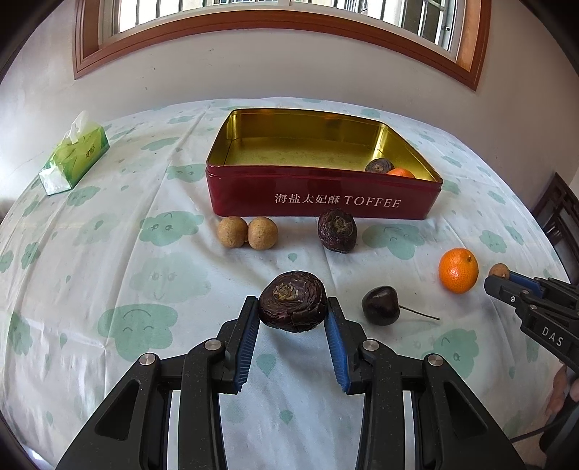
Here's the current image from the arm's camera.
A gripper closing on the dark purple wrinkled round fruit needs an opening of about 3.3 centimetres.
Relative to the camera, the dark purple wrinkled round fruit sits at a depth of 10.2 centimetres.
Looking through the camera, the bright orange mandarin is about 14.7 centimetres away.
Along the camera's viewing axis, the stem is 14.4 centimetres out.
